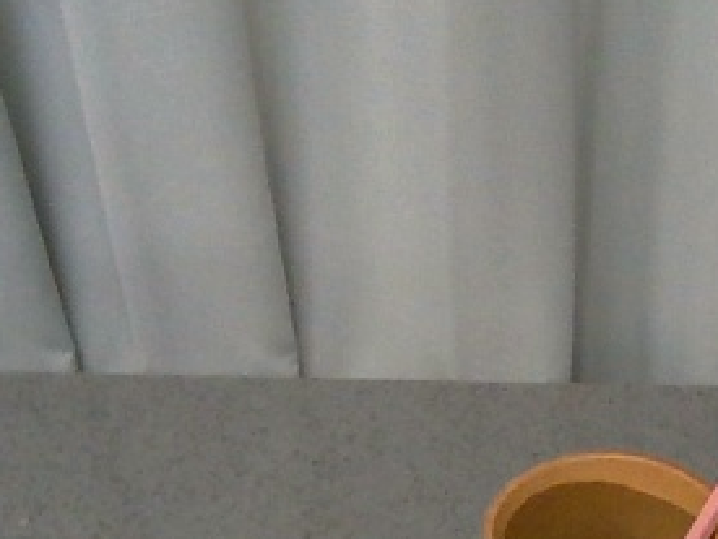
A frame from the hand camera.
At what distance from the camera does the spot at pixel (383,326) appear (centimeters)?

approx. 64.9 centimetres

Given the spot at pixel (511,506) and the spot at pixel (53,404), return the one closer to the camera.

the spot at pixel (511,506)

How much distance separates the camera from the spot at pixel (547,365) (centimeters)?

approx. 63.4 centimetres

